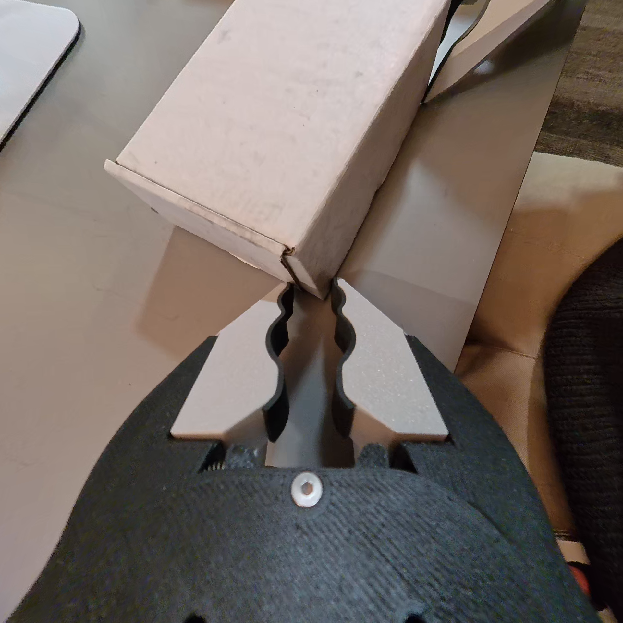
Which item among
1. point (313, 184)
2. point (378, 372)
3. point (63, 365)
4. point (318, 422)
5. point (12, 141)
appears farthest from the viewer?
point (12, 141)

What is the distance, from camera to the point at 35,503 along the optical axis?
14.9 cm

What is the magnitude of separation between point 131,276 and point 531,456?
304 mm

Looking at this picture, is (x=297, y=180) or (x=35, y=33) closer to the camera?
(x=297, y=180)

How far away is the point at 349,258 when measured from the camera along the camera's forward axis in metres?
0.157

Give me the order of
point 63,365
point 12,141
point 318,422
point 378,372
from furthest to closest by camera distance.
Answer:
point 12,141 → point 63,365 → point 318,422 → point 378,372

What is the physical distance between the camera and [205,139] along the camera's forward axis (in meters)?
0.119

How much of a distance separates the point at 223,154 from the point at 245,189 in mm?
22

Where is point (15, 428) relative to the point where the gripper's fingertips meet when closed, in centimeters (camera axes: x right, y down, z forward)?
(-18.1, 8.6, 0.8)

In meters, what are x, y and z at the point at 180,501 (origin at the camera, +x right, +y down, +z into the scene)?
(-0.024, 0.035, 0.048)

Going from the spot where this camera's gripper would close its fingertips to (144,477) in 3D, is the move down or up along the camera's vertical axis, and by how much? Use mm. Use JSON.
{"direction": "down", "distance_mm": 50}

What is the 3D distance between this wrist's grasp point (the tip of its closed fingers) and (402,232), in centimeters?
6.4

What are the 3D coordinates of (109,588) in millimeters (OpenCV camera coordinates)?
(-30, 41, 39)

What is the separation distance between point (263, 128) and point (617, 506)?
0.898 ft

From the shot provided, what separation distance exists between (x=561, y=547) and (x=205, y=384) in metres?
0.249

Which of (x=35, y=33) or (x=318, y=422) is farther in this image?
(x=35, y=33)

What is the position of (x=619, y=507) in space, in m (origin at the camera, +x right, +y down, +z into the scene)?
(0.173, 0.110, 0.146)

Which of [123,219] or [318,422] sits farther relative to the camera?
[123,219]

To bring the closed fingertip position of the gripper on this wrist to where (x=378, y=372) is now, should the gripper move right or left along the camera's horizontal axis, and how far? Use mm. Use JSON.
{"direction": "right", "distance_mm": 21}

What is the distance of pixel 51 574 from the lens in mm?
42

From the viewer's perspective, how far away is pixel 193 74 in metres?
0.128

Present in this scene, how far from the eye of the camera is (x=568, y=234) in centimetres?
21.7

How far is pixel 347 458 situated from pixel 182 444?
98 millimetres

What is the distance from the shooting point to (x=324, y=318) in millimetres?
151

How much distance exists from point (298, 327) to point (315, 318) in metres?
0.011

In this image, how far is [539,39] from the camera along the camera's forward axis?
0.172m

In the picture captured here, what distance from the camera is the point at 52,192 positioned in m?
0.198
